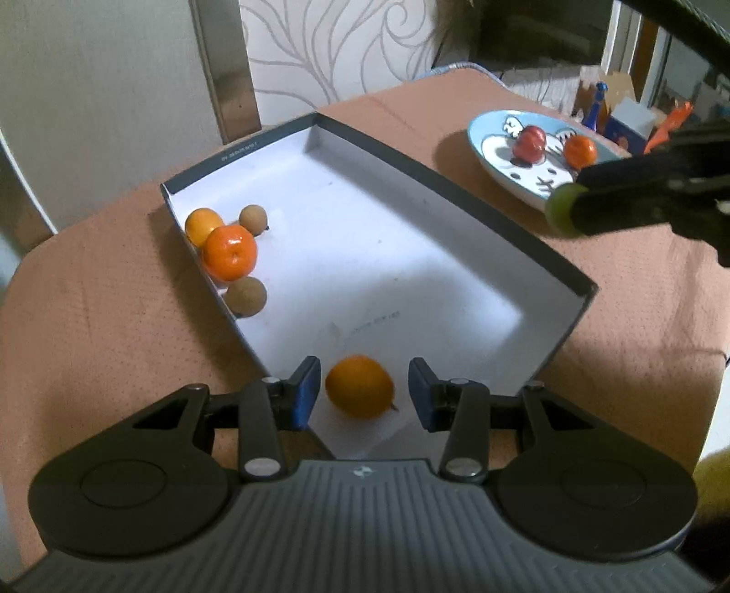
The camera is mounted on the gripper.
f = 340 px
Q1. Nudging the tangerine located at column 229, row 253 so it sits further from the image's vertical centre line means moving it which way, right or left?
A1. Left

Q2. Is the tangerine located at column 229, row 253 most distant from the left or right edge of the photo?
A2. Right

